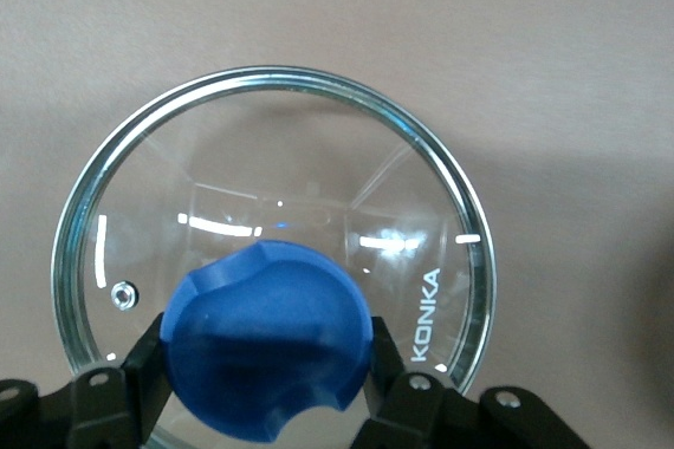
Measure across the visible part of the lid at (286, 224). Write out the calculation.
Actual size ≈ 16.4 cm
Edge pixels: (63, 213), (489, 234)
Size in pixels = √((489 − 63)² + (234 − 213)²) = 427 px
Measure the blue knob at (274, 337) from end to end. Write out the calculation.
Actual size ≈ 5.8 cm
Edge pixels: (170, 383), (363, 298)
Size in pixels = √((363 − 170)² + (383 − 298)²) = 211 px
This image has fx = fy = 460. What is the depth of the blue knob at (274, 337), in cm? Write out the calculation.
Distance from the camera = focal length × actual size ÷ size in pixels = 460 × 5.8 ÷ 211 = 12.6 cm
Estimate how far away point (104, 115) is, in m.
0.245
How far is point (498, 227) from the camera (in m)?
0.254
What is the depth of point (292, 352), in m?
0.128
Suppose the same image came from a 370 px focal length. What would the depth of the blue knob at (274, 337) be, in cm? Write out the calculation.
Distance from the camera = focal length × actual size ÷ size in pixels = 370 × 5.8 ÷ 211 = 10.2 cm
